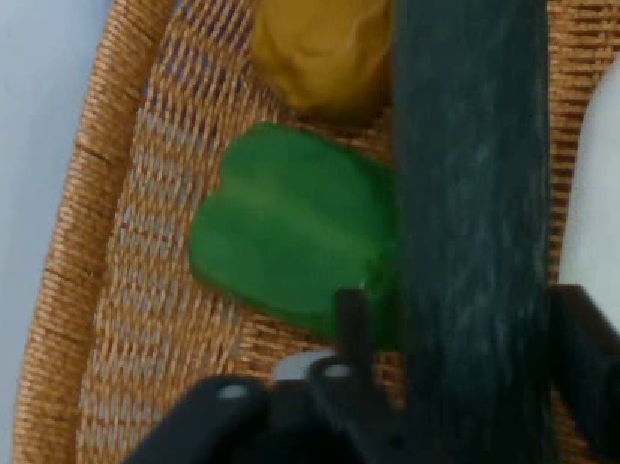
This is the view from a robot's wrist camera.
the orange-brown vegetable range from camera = 31 cm
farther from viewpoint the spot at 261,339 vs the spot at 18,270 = the spot at 18,270
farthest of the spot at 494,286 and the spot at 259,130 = the spot at 259,130
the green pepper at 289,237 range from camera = 29 cm
